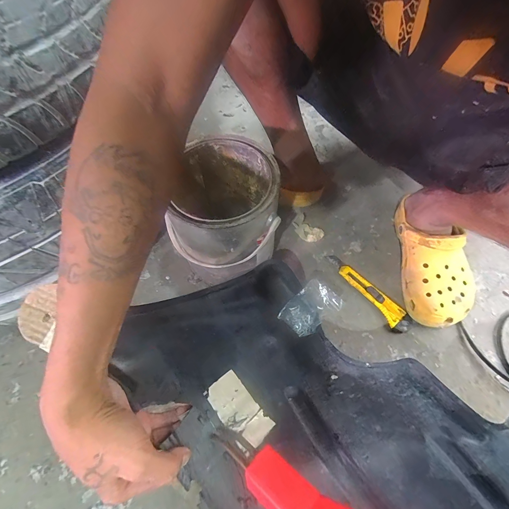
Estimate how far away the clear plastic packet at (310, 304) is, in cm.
44.0
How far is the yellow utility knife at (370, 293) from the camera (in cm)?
48.2
